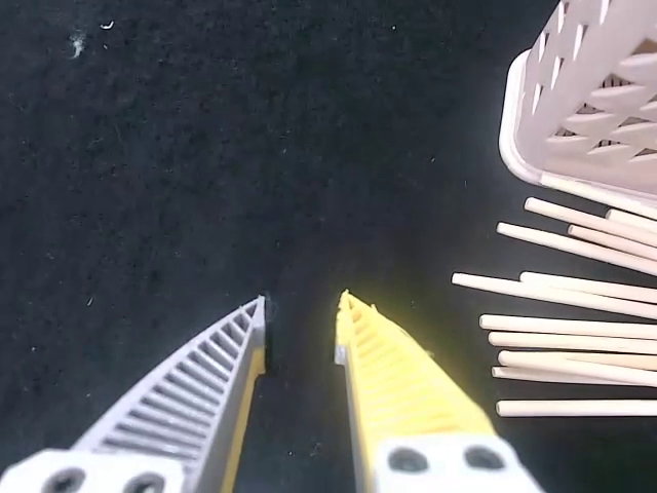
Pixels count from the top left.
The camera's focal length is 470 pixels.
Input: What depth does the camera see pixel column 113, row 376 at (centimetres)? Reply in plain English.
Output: By my estimate, pixel column 113, row 376 is 18.1 centimetres from the camera.
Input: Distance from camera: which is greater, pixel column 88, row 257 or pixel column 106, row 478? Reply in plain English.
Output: Looking at pixel column 88, row 257 and pixel column 106, row 478, the one further back is pixel column 88, row 257.
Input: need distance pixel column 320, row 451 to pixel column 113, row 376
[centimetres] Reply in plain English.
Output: The distance from pixel column 320, row 451 to pixel column 113, row 376 is 8.4 centimetres.
